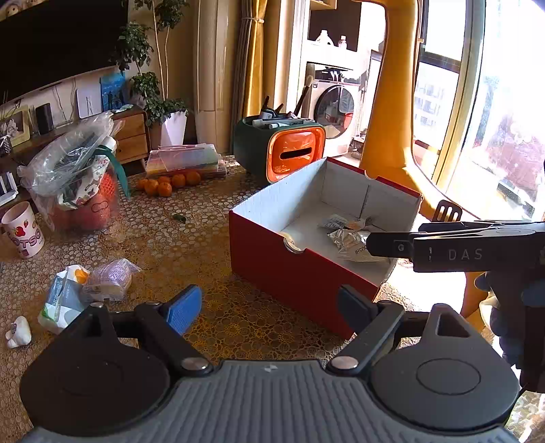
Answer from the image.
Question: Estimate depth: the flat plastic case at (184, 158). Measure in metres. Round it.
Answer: Approximately 0.61 metres.

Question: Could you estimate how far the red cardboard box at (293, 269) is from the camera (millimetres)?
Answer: About 300 millimetres.

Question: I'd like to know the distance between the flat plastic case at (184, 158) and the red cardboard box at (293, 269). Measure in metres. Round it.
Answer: Roughly 0.46 metres in a straight line.

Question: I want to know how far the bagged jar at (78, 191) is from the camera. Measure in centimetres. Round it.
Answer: Its depth is about 38 centimetres.

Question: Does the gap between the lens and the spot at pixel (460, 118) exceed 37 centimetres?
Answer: yes

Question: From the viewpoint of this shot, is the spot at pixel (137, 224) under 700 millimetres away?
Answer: yes

